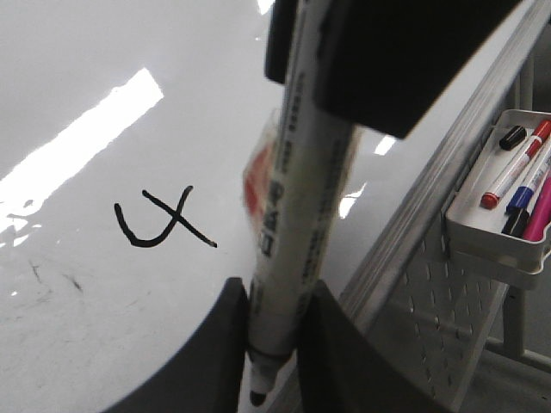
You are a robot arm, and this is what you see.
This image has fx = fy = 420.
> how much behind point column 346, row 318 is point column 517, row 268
Roughly 0.332 meters.
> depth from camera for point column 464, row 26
Roughly 0.072 meters.
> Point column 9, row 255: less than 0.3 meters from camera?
Yes.
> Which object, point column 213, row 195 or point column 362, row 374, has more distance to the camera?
Point column 213, row 195.
